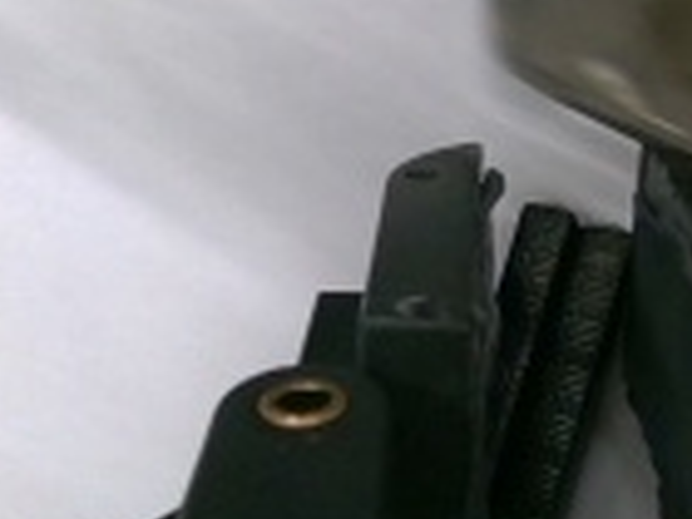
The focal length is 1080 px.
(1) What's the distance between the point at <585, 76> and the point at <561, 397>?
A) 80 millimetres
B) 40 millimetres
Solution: B)
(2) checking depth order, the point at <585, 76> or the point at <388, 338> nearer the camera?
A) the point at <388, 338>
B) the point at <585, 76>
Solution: A)
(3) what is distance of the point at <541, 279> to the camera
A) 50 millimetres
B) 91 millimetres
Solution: B)
